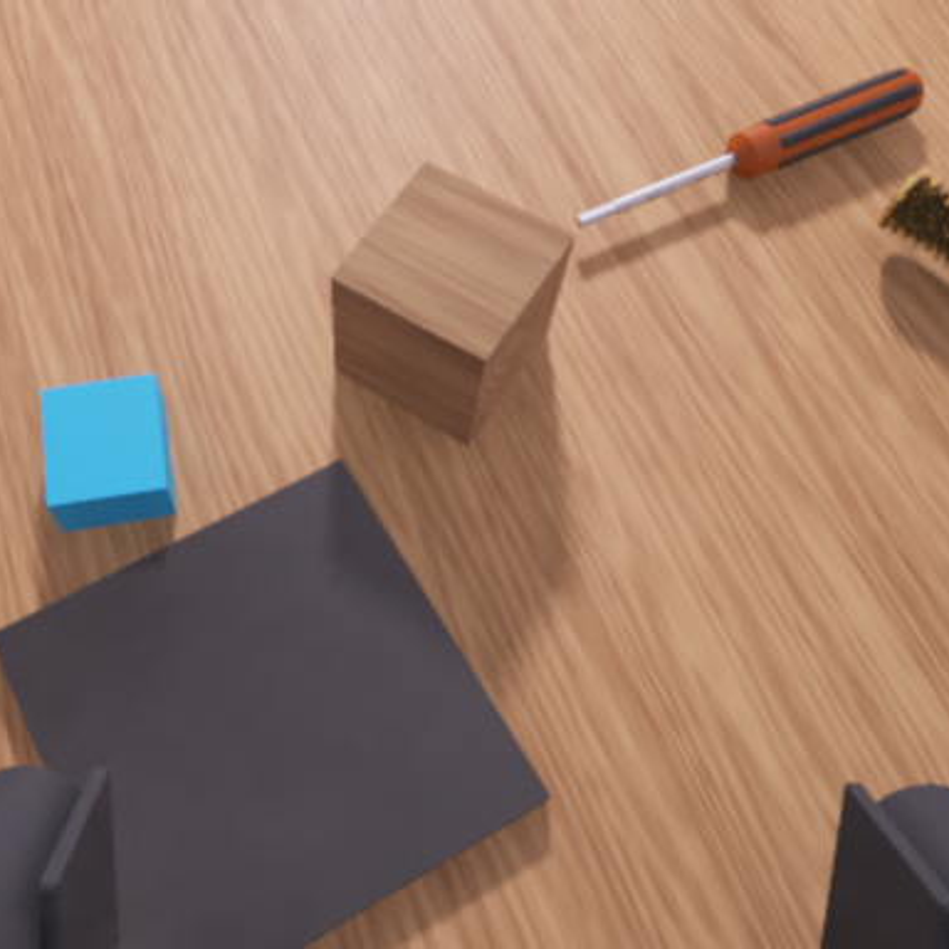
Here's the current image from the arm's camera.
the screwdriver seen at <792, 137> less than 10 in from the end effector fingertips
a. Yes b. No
a
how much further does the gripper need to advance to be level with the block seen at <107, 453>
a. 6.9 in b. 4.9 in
b
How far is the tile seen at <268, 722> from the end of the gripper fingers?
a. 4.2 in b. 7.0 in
a
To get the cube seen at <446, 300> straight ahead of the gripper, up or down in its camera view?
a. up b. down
a
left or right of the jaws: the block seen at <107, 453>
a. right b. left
b
